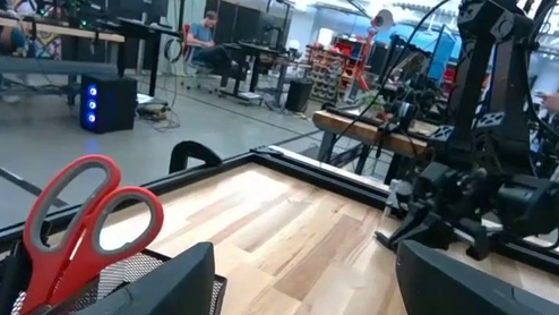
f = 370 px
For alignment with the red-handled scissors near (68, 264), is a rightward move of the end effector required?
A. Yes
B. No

B. No

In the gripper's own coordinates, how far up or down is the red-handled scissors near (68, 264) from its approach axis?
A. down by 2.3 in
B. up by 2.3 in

A. down by 2.3 in

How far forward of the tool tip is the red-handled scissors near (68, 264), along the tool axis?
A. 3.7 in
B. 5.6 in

A. 3.7 in

